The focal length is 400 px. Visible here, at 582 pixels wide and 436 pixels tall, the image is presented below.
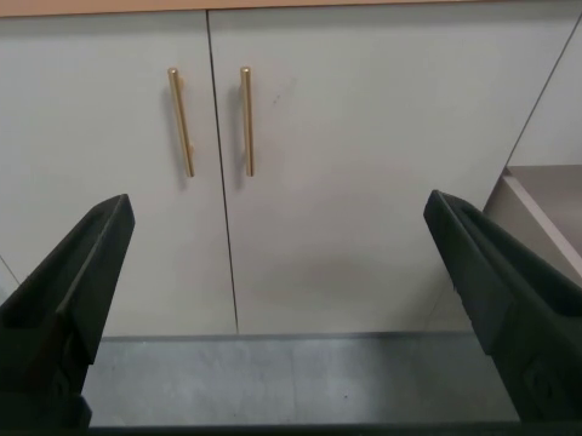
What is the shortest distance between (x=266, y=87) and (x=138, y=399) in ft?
2.270

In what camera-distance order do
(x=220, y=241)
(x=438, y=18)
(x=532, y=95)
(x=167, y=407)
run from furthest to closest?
(x=167, y=407) > (x=220, y=241) > (x=532, y=95) > (x=438, y=18)

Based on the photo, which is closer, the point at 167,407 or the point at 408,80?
the point at 408,80

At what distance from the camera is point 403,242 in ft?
2.211

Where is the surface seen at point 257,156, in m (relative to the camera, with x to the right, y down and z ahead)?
(-0.046, -0.081, 0.525)

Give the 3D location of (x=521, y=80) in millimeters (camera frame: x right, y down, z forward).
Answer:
(267, -160, 492)

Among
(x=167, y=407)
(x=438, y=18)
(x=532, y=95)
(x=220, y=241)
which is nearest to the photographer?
(x=438, y=18)

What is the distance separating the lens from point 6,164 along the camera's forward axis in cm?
48.7

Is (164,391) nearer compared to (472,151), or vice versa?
(472,151)

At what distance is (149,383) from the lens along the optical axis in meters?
0.822

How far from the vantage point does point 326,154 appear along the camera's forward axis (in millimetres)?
535

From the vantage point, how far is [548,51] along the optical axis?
47.0 cm

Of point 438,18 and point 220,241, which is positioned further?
point 220,241

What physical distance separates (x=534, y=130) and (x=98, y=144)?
0.560 m

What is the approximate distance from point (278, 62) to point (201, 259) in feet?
1.144

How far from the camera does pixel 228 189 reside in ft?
1.827

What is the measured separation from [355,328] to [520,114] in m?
0.502

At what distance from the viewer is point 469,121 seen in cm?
52.5

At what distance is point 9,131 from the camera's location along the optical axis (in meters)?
0.456

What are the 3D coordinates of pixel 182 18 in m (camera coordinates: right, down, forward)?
(-0.111, -0.202, 0.394)

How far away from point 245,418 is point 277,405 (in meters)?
0.069

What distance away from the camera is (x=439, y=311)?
0.826 metres

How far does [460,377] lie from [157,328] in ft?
2.131
